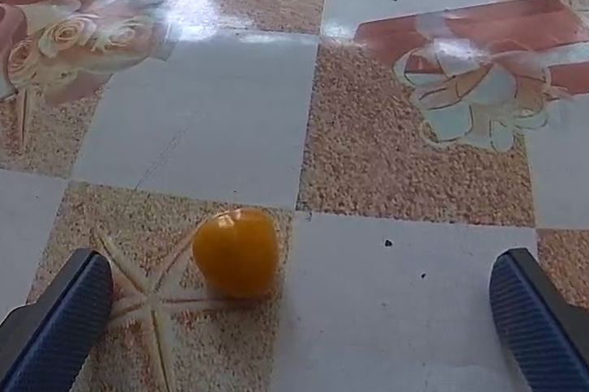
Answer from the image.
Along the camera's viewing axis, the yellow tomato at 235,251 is 0.10 m out.
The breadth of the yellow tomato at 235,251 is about 0.02 m.
